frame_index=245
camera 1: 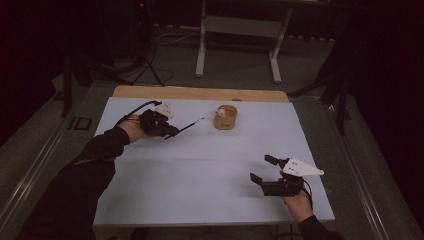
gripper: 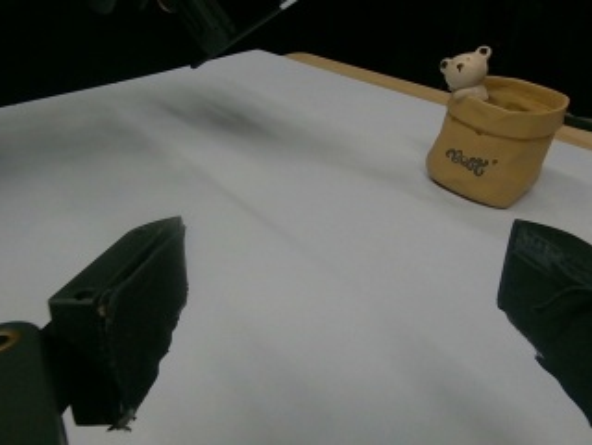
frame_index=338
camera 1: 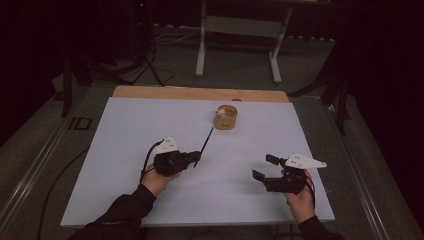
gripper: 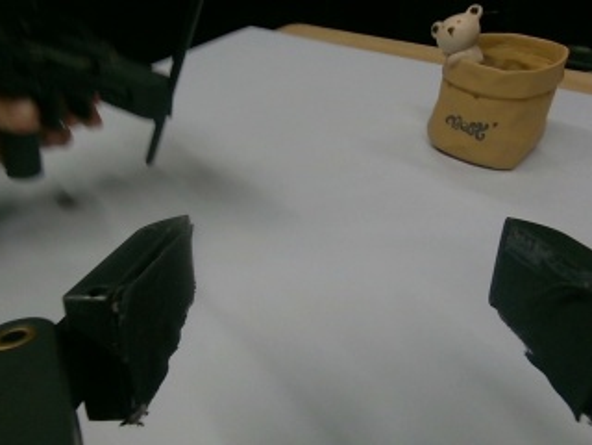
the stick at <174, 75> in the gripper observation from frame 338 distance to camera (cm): 22.7
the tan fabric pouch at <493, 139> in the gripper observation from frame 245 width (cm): 7.2
